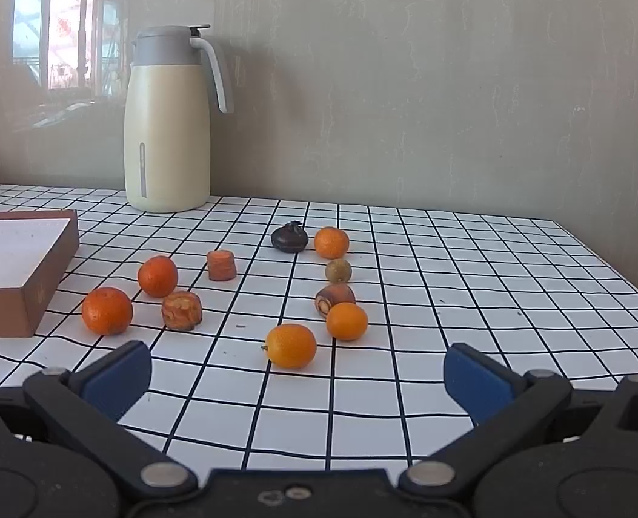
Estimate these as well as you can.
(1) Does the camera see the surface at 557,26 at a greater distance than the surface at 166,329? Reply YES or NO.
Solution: YES.
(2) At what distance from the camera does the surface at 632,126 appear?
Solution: 67.7 centimeters.
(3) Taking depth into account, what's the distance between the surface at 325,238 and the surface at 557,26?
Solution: 56.3 centimeters.
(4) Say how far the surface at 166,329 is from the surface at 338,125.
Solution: 47.8 centimeters.
